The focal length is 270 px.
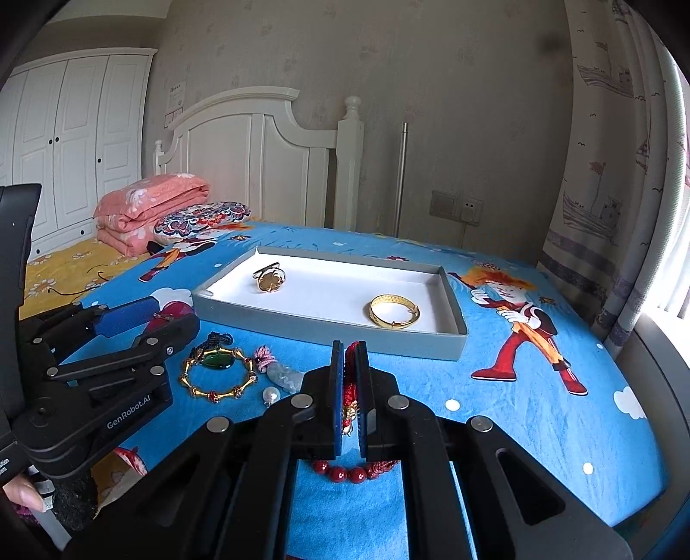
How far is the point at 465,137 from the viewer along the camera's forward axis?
70.4 centimetres

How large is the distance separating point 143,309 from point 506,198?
926 mm

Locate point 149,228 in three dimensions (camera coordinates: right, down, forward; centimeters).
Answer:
(-85.4, -24.5, 90.4)

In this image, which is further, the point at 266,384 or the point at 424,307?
the point at 424,307

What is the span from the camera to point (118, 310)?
13.2 centimetres

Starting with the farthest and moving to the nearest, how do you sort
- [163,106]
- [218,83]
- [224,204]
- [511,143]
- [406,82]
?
[163,106] → [218,83] → [224,204] → [406,82] → [511,143]

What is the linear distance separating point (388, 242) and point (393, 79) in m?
0.65

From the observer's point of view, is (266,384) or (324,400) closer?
(324,400)

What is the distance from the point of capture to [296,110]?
2.987 feet

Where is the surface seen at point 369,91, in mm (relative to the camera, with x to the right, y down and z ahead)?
(82, -695, 767)

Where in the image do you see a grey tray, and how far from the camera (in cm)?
(328, 328), 24.3 cm

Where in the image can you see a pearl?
(271, 394)

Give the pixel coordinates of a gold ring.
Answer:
(270,276)

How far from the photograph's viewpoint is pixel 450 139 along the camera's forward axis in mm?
729

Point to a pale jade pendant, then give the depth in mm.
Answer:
(280,375), 200 mm

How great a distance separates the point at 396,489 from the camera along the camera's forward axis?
128mm

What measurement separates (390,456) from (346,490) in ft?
0.34

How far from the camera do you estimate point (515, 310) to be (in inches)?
13.15

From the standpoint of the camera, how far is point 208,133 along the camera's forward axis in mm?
1082

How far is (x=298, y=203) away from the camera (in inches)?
39.71

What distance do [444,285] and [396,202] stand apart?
1.760 ft

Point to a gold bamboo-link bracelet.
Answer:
(218, 379)

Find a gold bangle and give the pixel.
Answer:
(393, 311)
